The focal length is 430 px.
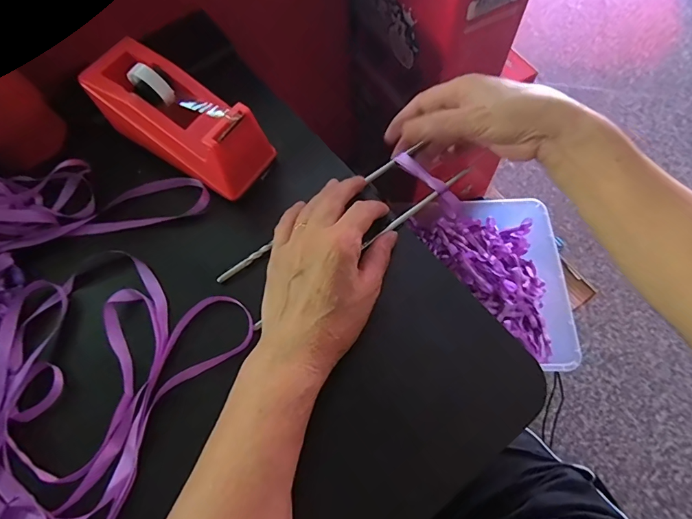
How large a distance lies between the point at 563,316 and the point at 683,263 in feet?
1.309

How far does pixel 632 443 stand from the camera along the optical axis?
0.978 metres

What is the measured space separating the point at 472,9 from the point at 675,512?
109.2 cm

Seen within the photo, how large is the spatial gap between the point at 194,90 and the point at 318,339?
0.760 feet

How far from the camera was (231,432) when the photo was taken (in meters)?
0.257

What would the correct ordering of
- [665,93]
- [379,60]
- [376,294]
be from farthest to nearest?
[665,93] → [379,60] → [376,294]

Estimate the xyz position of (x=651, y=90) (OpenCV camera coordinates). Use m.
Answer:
(1.043, -0.575, 1.453)

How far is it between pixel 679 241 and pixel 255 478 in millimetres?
337

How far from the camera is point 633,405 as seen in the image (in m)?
1.014

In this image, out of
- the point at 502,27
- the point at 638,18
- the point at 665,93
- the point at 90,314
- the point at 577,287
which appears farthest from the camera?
the point at 638,18

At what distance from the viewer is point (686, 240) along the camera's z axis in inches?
12.34

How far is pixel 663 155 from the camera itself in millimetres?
1311

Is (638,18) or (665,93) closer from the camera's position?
(665,93)

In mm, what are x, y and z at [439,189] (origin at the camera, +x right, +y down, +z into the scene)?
(79, -60, 364)

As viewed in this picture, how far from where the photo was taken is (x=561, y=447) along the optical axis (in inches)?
38.08

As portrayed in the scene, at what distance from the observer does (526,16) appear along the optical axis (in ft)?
5.404

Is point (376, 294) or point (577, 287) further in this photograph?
point (577, 287)

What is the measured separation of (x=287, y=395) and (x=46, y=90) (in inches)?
18.18

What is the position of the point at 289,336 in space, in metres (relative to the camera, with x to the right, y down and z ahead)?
(-0.037, 0.050, 0.278)

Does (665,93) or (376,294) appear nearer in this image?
(376,294)

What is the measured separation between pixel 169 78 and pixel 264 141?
0.091m

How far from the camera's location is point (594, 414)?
1007 mm

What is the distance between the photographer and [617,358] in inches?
41.67
